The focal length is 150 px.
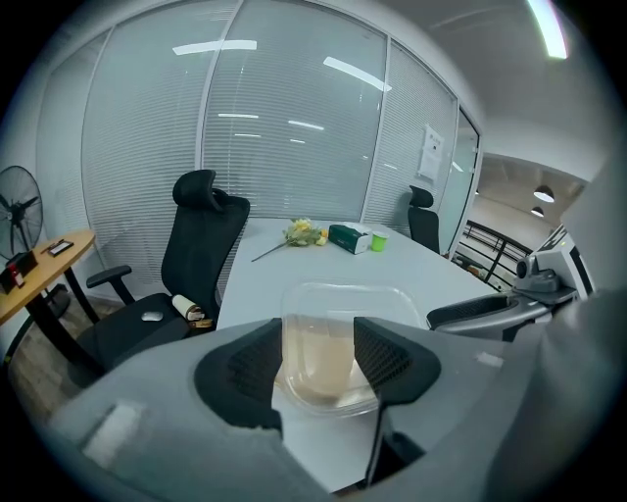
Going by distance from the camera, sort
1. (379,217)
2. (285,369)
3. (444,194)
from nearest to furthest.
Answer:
(285,369), (379,217), (444,194)

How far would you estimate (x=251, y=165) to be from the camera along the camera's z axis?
72.0 centimetres

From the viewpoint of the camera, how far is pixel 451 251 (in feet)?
6.529

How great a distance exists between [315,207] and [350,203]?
0.255 metres

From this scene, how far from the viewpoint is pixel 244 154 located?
0.681m

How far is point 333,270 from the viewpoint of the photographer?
0.448 m

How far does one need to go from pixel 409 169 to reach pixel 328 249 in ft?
3.615

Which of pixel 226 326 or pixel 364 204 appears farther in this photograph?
pixel 364 204

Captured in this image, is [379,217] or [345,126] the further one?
[379,217]

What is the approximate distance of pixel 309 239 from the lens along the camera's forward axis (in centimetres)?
56.3

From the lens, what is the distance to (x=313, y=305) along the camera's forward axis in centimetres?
24.7

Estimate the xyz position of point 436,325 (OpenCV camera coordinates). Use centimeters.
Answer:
(14.0, 8.8, 13.1)

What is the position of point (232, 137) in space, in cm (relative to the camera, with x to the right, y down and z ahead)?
(-44.2, -59.8, 61.9)

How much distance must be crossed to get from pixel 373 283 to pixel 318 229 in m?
0.301

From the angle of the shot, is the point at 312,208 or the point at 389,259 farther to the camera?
the point at 312,208

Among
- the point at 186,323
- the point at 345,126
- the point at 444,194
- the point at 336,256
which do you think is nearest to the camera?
the point at 186,323

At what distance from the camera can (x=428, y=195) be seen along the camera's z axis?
1.068 metres

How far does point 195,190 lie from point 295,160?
1.819 feet

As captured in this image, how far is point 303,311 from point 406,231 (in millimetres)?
1465

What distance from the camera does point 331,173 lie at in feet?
2.868

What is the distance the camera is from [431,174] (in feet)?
3.689

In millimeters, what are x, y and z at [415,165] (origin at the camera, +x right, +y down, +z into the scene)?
(873, -732, 1037)

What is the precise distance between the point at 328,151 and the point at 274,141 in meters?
0.325
